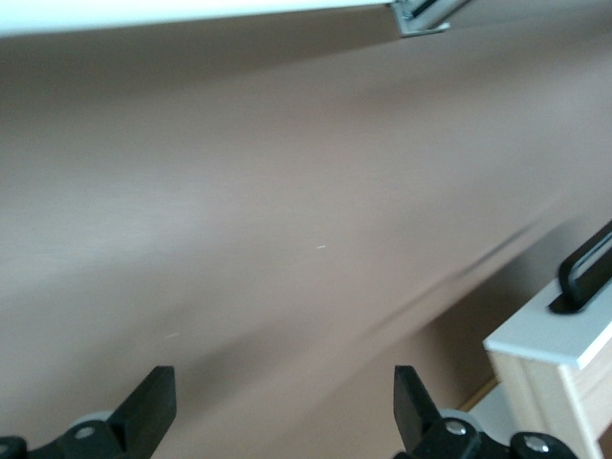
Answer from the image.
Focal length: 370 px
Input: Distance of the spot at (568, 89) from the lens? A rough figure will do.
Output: 0.60 metres.
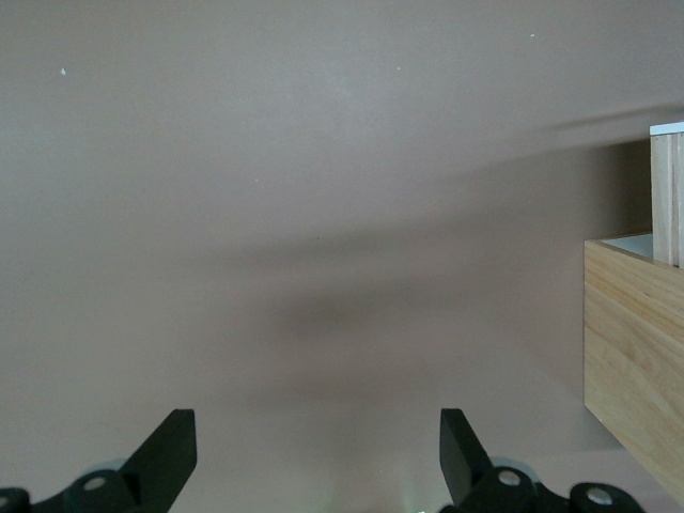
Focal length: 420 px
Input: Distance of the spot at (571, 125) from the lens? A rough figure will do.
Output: 0.51 metres.
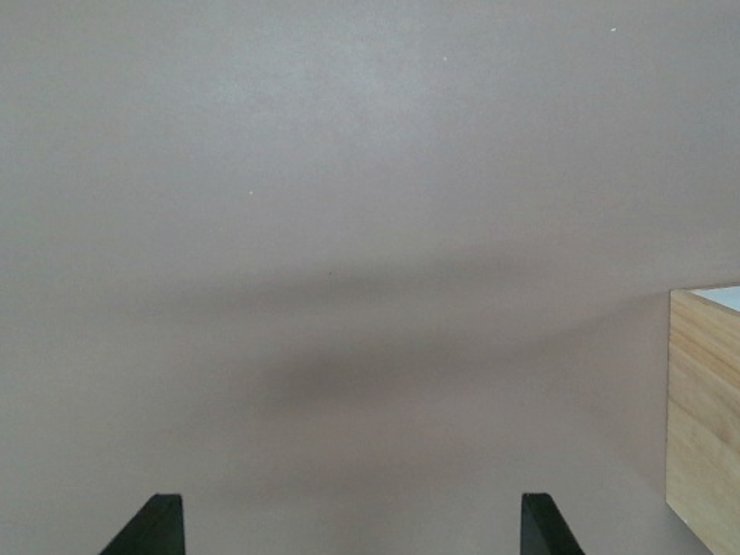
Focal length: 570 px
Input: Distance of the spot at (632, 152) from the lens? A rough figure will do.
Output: 0.55 metres.
